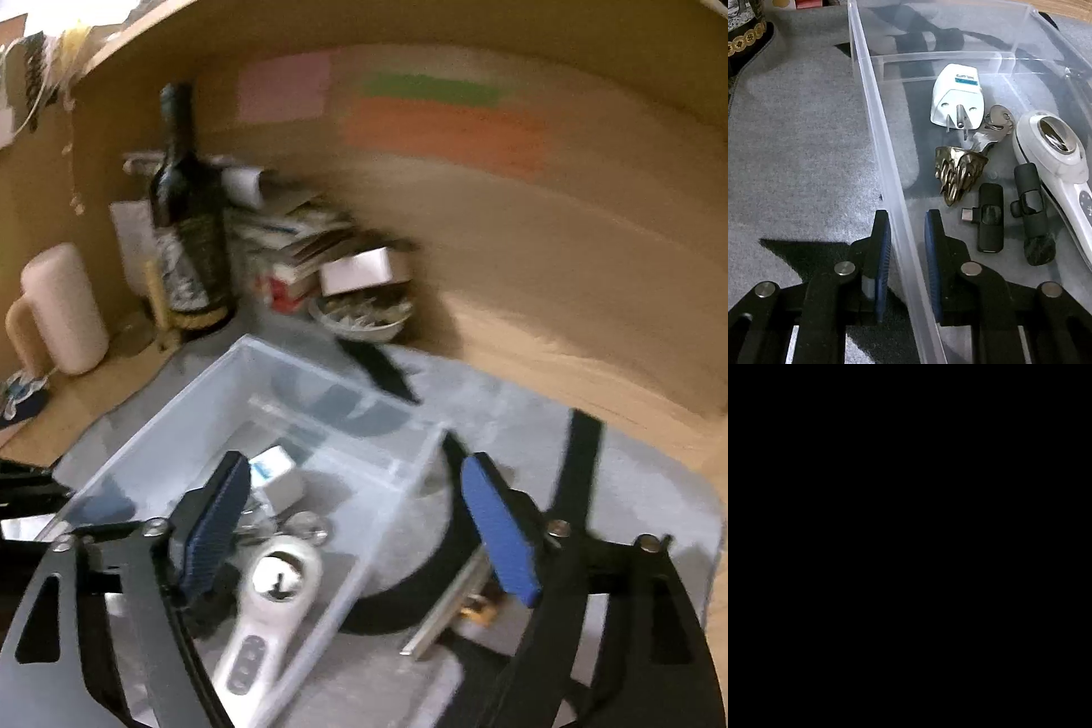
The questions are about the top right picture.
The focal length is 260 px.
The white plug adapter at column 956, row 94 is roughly 1.4 in across.
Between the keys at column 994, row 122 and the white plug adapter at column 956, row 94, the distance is 1.7 in.
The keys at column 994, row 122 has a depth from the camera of 7.5 in.
